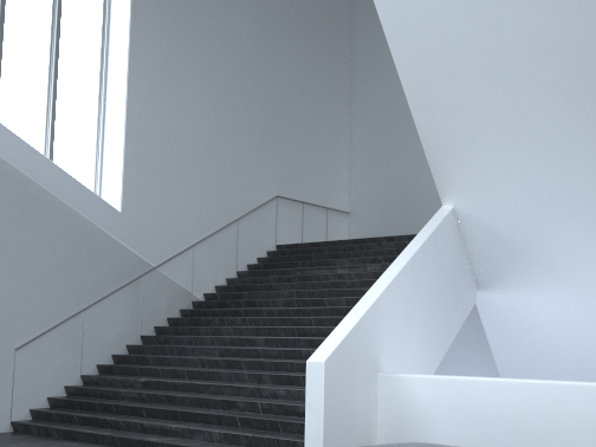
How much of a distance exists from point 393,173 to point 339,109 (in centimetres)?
221

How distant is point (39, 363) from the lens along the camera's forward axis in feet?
56.5

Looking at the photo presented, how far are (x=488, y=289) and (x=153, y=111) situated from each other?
23.2 ft

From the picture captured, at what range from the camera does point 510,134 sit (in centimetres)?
1464

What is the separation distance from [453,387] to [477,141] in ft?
14.0

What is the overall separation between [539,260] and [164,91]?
7.97 metres

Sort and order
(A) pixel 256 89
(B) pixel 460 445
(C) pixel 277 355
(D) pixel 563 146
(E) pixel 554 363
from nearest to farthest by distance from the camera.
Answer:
(B) pixel 460 445 → (D) pixel 563 146 → (C) pixel 277 355 → (E) pixel 554 363 → (A) pixel 256 89

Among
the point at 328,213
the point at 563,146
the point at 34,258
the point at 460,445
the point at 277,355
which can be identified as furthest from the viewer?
the point at 328,213

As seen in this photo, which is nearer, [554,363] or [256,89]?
[554,363]

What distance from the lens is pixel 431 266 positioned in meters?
15.9

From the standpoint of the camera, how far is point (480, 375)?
75.2 ft

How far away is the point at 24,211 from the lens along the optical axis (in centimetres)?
1702

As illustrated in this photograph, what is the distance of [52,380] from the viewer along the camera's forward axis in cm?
1744

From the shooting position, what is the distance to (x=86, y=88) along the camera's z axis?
19.2m

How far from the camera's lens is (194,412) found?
14450 mm

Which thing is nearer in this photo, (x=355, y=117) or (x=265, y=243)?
(x=265, y=243)

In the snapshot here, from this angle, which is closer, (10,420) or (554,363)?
(10,420)

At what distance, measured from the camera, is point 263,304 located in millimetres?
19184

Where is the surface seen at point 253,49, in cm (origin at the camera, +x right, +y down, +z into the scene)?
(-97, -382, 2291)

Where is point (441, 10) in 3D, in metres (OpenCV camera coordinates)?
(1.88, -2.79, 13.54)

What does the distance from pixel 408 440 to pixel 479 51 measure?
16.7 feet

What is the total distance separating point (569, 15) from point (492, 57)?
165 centimetres

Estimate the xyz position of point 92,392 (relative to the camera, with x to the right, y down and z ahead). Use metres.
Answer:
(-3.27, 2.69, 17.06)
